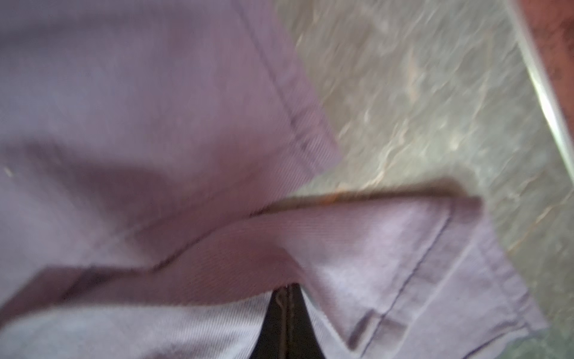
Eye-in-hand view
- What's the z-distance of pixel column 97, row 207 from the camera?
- 92 mm
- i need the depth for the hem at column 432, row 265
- 121 mm
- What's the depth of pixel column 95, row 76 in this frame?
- 88 mm
